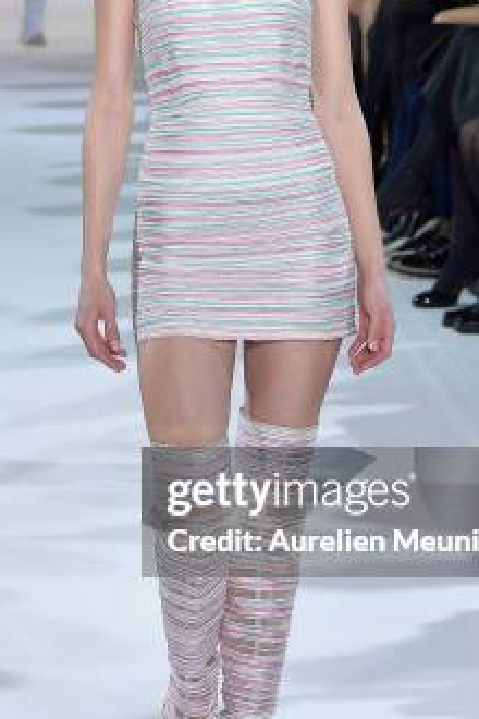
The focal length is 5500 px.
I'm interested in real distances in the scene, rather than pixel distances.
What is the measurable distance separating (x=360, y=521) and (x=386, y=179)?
4411 millimetres

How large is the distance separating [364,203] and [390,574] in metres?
2.58

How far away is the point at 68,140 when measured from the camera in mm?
18196

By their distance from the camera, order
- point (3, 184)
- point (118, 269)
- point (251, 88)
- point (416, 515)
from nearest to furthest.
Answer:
point (251, 88) < point (416, 515) < point (118, 269) < point (3, 184)

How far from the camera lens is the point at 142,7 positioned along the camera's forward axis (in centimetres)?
573

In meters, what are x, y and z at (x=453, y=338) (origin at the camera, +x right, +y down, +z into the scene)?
(0.45, -0.04, 11.65)

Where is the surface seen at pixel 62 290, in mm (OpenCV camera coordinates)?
(-419, -162, 12984)

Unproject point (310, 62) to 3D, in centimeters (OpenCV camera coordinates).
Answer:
(7, -31, 581)

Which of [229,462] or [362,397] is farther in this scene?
[362,397]

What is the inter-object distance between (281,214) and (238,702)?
565mm

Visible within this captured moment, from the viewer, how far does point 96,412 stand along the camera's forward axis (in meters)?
10.5

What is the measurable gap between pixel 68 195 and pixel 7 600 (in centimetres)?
794

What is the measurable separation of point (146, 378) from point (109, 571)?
8.33 ft

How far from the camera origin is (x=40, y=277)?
1331cm

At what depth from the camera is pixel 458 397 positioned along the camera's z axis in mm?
10572

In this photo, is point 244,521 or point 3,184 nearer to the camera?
point 244,521

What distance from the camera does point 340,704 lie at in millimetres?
7100

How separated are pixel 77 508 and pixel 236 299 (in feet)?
11.4

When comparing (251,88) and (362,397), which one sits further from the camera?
(362,397)

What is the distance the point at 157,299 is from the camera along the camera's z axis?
572 centimetres

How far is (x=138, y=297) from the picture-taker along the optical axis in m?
5.79

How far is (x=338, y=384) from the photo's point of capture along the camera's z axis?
36.0ft

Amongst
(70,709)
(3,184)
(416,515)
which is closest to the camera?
(70,709)
